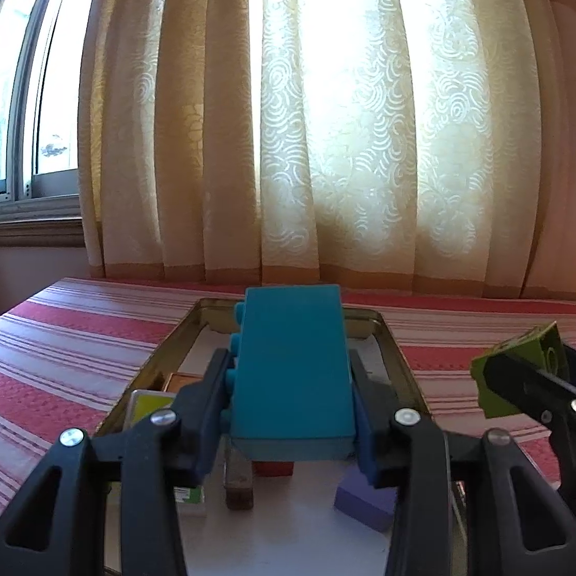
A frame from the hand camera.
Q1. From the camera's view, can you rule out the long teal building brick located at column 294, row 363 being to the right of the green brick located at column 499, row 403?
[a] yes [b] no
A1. [a] yes

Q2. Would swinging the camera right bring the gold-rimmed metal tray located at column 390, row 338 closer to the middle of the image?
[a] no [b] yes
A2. [b] yes

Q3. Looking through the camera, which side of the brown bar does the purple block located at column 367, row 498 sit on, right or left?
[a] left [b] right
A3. [b] right

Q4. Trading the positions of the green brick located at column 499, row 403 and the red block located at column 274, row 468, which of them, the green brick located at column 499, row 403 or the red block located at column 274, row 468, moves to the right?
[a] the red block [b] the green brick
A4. [a] the red block

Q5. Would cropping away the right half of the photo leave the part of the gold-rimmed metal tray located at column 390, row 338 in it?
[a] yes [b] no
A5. [b] no

